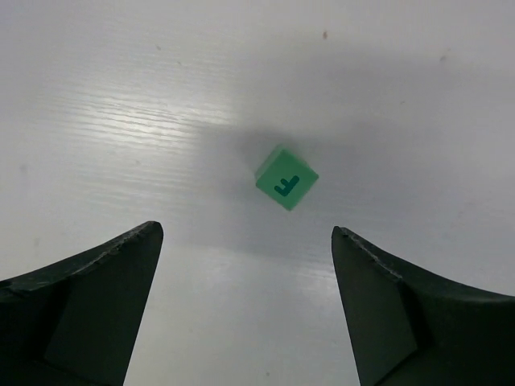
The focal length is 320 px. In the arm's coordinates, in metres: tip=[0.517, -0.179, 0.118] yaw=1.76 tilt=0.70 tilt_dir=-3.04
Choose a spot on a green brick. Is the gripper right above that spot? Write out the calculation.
Green brick: at (285, 177)
Spot straight below the gripper: (241, 197)
Gap right in the image: about 0.026 m
Gap up in the image: about 0.019 m
Image right, in the arm's axes = (cos(yaw), sin(yaw)) = (cos(1.76), sin(1.76)) = (-0.188, 0.982)
Image up, in the arm's axes = (-sin(yaw), cos(yaw)) = (-0.982, -0.188)
Move = gap right * image right + gap up * image up = 0.026 * (-0.188, 0.982) + 0.019 * (-0.982, -0.188) = (-0.024, 0.022) m
Goal = tip + move = (0.517, -0.179) + (-0.024, 0.022) = (0.493, -0.157) m
Distance to move = sqrt((-0.024)^2 + 0.022^2) = 0.033 m
Lined up (within 0.02 m)? 0.033 >= 0.02, so no
